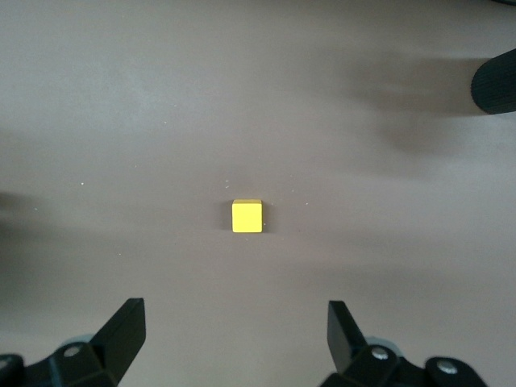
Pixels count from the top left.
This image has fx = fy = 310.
Question: What gripper opening do I need for the block?
1: 1.0 centimeters 2: 4.9 centimeters 3: 2.2 centimeters 4: 0.5 centimeters
Answer: 2

Question: depth of the block
1: 122.5 centimeters 2: 34.3 centimeters 3: 52.4 centimeters 4: 80.1 centimeters
Answer: 3

